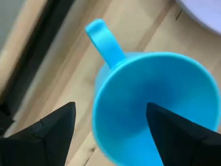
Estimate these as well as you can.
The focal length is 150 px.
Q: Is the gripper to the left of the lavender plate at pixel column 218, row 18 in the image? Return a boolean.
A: True
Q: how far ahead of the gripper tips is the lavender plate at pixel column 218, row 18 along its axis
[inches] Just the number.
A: 3.1
